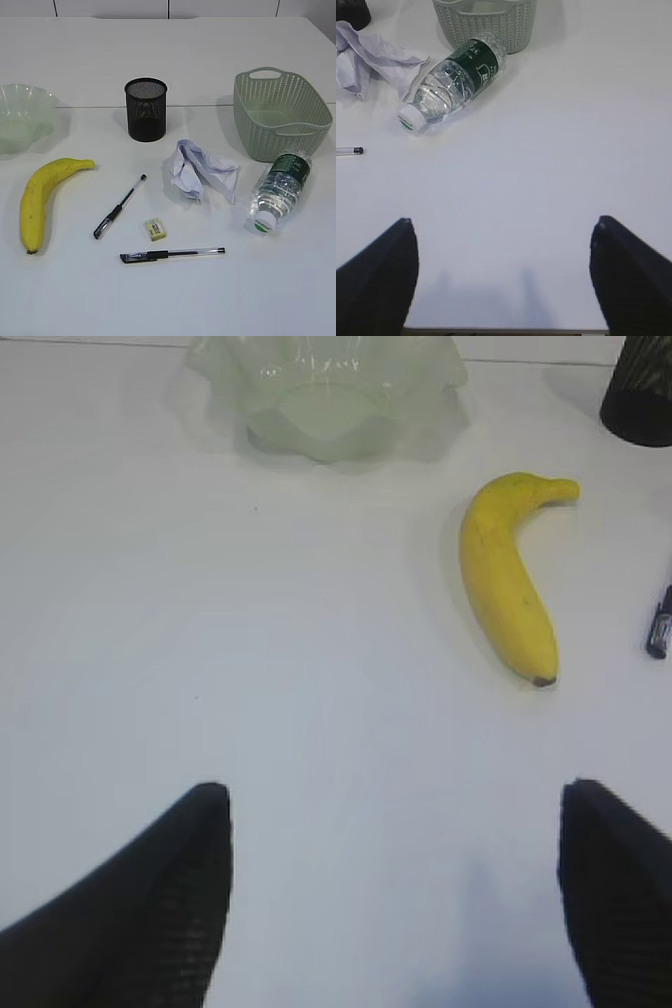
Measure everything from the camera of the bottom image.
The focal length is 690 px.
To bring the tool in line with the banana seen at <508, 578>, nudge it right.
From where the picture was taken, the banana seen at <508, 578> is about 43.9 centimetres away.
